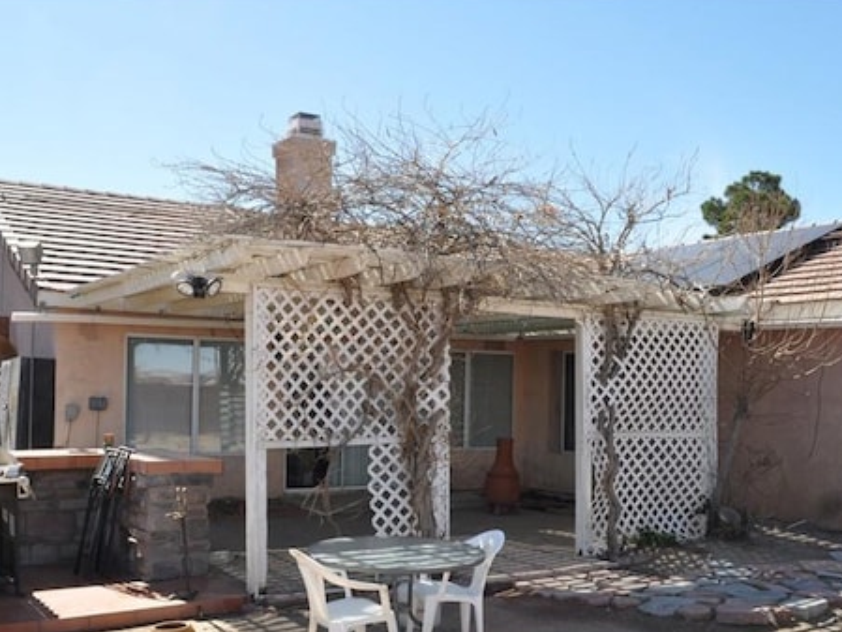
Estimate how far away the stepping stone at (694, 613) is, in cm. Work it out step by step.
Opposite edges: (678, 612), (713, 612)
Physical size ~ 27.6 cm
Size in pixels = 713 - 678 = 35 px
Focal length ~ 900 px
Distance from the camera = focal length * physical size / size in pixels = 900 * 27.6 / 35 = 709.7 cm
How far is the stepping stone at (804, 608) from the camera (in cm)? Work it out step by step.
Opposite edges: (781, 612), (829, 606)
Physical size ~ 39.8 cm
Size in pixels = sqrt((829 - 781)**2 + (612 - 606)**2) = 48 px
Distance from the camera = focal length * physical size / size in pixels = 900 * 39.8 / 48 = 746.2 cm
